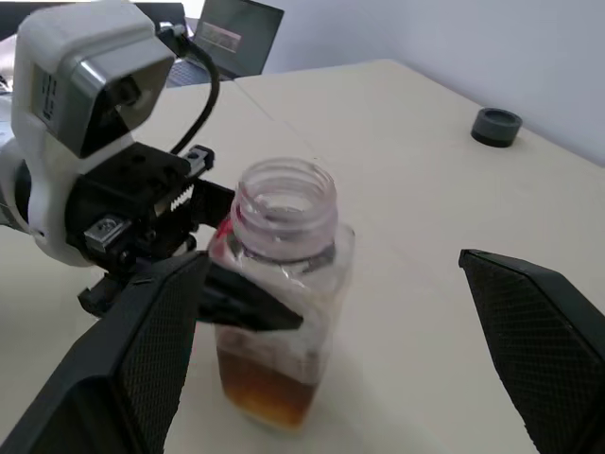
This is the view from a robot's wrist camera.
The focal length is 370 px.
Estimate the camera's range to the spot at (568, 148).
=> 597mm
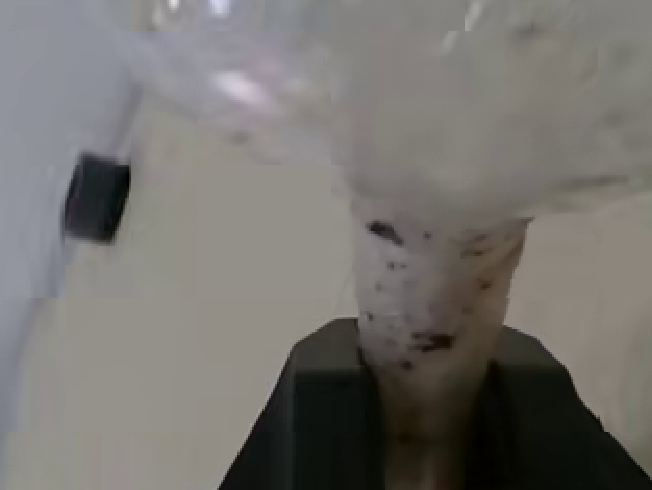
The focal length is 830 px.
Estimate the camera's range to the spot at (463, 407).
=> 77mm
